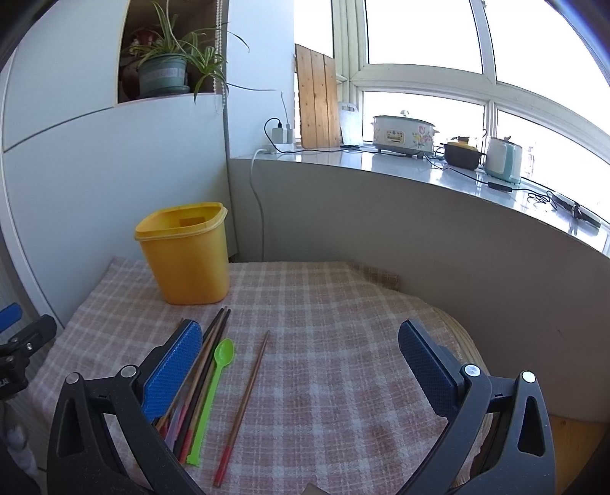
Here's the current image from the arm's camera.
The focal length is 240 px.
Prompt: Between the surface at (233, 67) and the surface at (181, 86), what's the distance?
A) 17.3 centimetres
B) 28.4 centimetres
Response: A

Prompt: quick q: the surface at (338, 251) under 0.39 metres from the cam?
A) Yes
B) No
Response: B

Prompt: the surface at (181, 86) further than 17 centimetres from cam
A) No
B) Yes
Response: B

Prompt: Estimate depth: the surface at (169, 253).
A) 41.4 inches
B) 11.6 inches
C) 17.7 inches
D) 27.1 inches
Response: B

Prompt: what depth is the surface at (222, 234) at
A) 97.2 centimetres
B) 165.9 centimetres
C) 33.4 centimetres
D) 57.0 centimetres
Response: C

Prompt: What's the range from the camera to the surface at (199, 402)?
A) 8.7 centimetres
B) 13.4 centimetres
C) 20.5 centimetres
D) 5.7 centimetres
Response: C

